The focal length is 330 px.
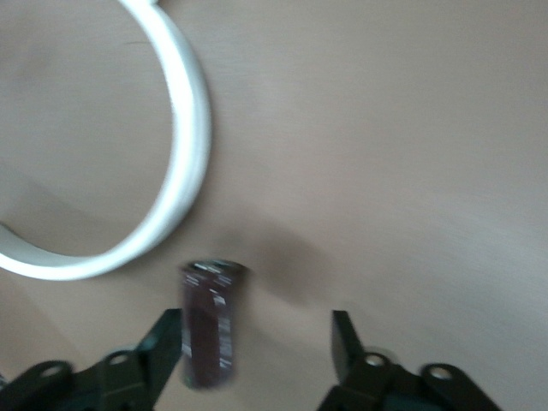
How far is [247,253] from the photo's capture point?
183mm

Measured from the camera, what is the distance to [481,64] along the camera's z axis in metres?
0.158

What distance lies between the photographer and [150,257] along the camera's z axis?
0.190 metres

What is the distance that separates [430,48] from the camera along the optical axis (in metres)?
0.160

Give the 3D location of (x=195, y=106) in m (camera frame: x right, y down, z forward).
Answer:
(-0.039, -0.050, 0.160)

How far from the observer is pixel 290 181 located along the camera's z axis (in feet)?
0.576

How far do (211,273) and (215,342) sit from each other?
35 mm

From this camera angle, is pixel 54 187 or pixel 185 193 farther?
pixel 54 187

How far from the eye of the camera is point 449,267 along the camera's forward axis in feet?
0.561

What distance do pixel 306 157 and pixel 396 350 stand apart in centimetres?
11.5

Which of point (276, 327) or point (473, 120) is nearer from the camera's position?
point (473, 120)

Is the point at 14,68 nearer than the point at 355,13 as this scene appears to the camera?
No

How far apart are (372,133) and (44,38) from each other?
18.6 cm

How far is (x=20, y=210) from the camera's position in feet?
0.647

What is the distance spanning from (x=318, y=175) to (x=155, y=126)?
0.306 feet

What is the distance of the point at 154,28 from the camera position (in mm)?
155

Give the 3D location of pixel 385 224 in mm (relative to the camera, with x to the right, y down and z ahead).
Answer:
(57, 8, 172)
